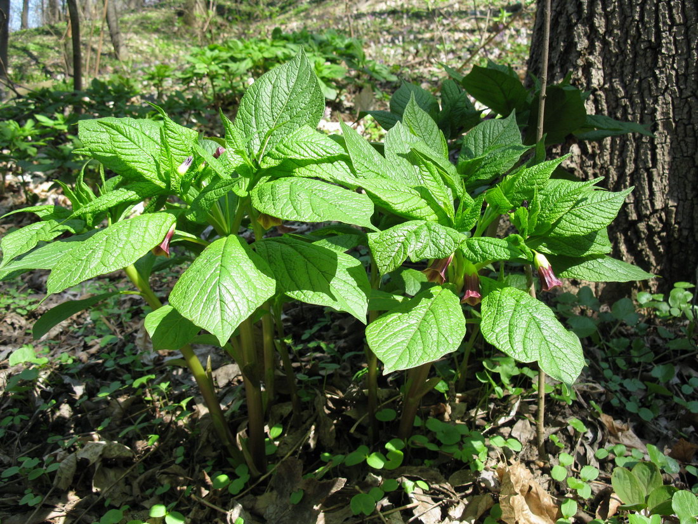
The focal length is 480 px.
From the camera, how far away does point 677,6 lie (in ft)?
6.61

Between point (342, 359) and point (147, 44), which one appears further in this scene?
point (147, 44)

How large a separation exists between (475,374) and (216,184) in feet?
4.49

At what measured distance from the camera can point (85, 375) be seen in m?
2.30

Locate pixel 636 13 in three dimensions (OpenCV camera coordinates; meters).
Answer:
(1.24, -1.07, 2.06)

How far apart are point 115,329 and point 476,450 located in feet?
6.52

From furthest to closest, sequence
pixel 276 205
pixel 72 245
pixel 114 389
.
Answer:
pixel 114 389
pixel 72 245
pixel 276 205

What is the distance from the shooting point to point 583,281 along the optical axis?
2.33m

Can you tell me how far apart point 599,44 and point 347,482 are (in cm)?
212

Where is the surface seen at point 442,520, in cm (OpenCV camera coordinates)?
(29, 80, 148)

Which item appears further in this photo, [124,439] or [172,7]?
[172,7]

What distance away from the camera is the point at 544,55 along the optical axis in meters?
1.45

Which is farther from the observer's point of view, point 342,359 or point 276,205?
point 342,359

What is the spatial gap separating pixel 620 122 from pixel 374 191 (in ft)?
3.99

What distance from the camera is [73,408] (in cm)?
212

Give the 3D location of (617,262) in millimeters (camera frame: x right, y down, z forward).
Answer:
(719, 0, 1278)

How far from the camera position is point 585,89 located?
219 centimetres

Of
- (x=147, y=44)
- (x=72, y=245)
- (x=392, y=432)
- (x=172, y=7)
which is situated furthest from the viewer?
(x=172, y=7)

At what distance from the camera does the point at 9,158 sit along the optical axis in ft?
12.3

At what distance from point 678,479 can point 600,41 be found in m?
1.80

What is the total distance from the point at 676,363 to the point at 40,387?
2825 millimetres

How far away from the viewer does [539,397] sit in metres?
1.56

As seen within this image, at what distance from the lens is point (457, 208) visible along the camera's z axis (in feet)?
4.39
